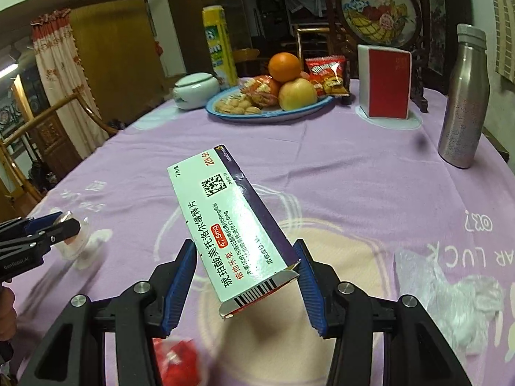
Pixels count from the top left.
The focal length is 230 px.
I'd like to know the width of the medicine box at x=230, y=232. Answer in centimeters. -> 4.2 centimeters.
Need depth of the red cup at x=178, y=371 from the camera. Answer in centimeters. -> 10.3 centimeters.
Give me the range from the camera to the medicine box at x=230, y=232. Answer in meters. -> 0.113 meters.
